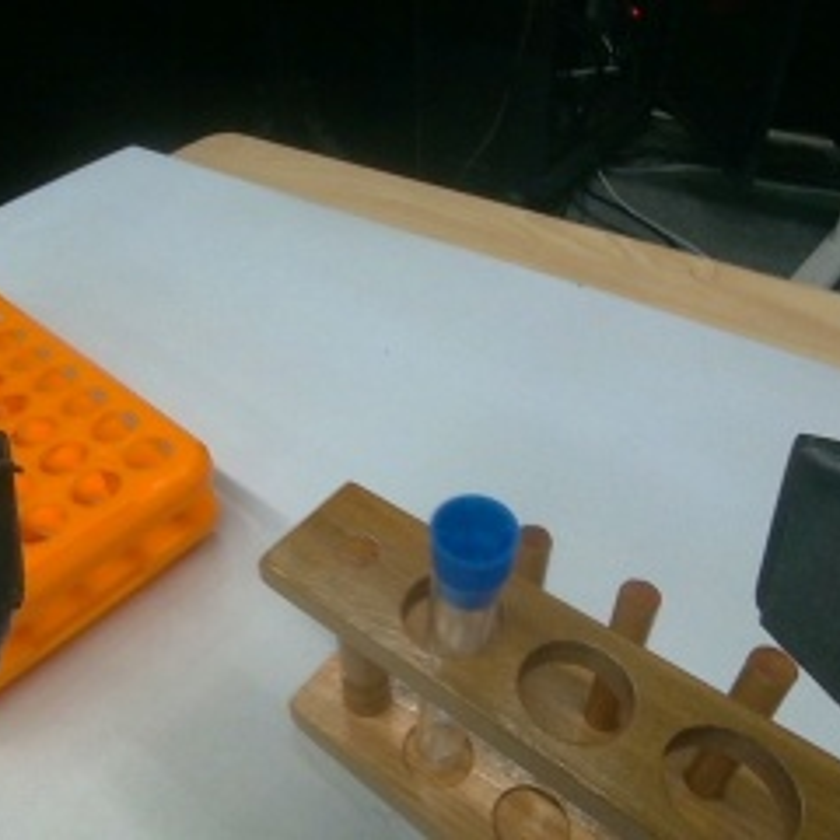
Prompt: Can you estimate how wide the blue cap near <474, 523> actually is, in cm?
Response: The blue cap near <474, 523>: about 1.4 cm.

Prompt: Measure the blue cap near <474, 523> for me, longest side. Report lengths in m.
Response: around 0.021 m

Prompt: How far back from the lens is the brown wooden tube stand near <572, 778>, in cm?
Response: Depth: 14.1 cm.

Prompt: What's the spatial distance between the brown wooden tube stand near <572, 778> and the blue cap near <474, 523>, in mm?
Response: Close to 51 mm.

